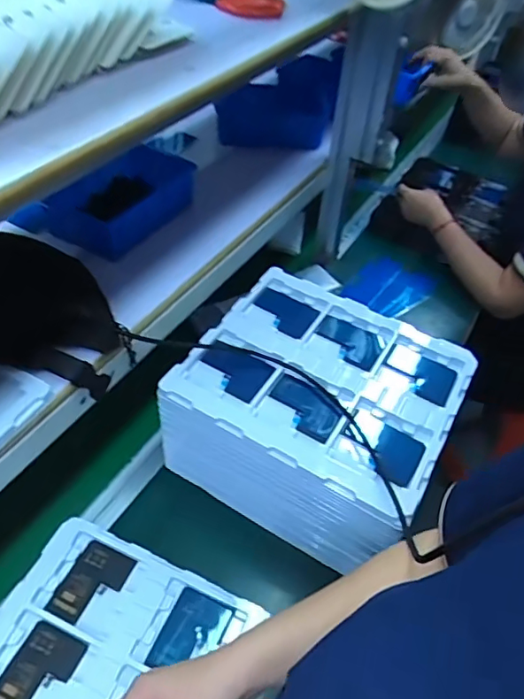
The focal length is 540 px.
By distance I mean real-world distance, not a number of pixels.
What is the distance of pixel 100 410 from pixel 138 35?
17.49 inches

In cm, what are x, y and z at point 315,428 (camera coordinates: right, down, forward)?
(6.2, 9.2, 62.0)

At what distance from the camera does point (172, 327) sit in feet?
2.482

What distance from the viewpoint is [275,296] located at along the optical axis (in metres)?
0.764

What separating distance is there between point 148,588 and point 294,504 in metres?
0.196

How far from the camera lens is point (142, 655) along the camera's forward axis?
0.579m

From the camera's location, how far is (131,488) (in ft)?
2.457

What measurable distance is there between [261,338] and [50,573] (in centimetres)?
37.7

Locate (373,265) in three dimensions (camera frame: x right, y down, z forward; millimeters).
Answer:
(234, -175, 1120)

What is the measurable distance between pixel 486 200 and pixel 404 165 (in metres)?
0.282

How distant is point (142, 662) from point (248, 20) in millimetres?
722

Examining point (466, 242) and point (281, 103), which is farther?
point (466, 242)

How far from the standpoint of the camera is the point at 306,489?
23.54 inches

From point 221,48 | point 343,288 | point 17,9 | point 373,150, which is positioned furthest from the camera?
point 343,288

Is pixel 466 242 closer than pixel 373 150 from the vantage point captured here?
No

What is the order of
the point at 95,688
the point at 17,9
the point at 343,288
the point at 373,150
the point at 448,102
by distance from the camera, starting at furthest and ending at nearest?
the point at 448,102, the point at 343,288, the point at 373,150, the point at 95,688, the point at 17,9

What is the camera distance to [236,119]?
0.901 m

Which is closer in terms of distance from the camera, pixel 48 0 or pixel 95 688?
pixel 48 0

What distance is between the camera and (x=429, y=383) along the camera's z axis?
674mm

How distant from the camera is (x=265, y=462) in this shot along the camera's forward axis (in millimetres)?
607

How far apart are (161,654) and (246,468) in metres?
0.218

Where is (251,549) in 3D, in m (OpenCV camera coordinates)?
(-0.016, 0.311, 0.834)

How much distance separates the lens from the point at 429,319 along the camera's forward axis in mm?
1043
